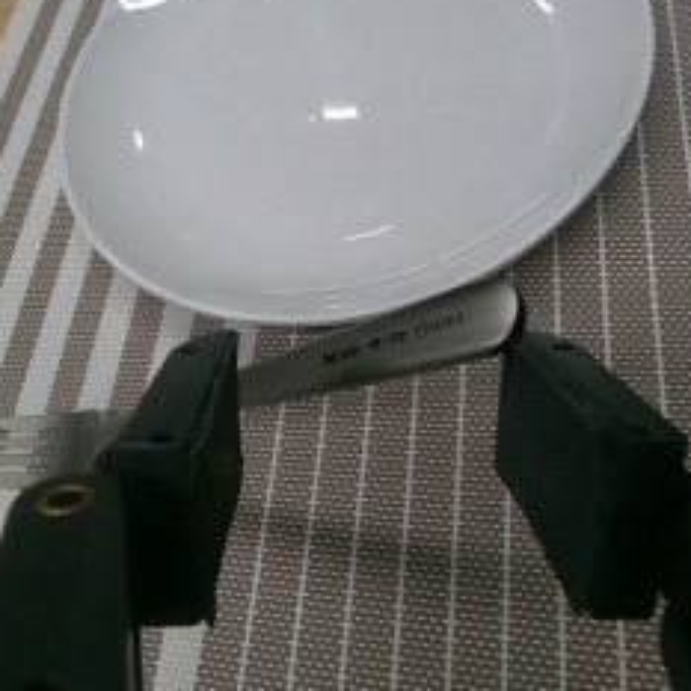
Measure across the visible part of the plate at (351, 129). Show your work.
True size ≈ 18.2 cm
Opposite edges: (63, 152), (618, 152)
Apparent size = 618 - 63 = 555 px
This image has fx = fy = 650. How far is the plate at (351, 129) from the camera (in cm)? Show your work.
Distance from the camera = focal length * true size / apparent size = 650 * 18.2 / 555 = 21.3 cm
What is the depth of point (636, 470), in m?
0.07
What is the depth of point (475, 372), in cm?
18.1
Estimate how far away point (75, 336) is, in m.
0.22
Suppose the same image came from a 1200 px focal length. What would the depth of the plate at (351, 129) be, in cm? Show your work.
Distance from the camera = focal length * true size / apparent size = 1200 * 18.2 / 555 = 39.4 cm
